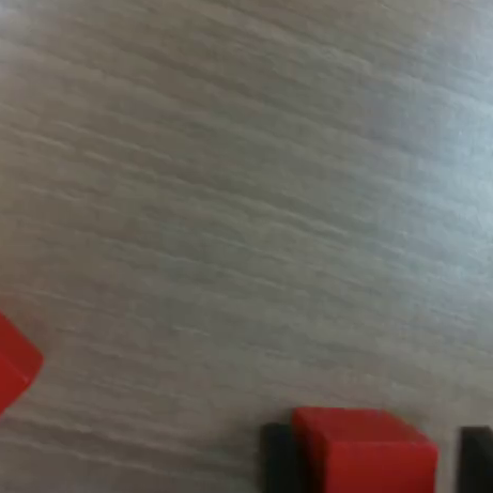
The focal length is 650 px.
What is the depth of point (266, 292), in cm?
16.1
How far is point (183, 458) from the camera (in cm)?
15.8
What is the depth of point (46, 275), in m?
0.150
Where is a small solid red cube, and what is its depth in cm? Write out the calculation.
Pixel: (365, 450)
Endpoints: (306, 450), (436, 450)
Size in pixels = 436 − 306 = 130 px
True size ≈ 2.8 cm
Distance from the camera = focal length × true size / size in pixels = 650 × 2.8 / 130 = 14.0 cm
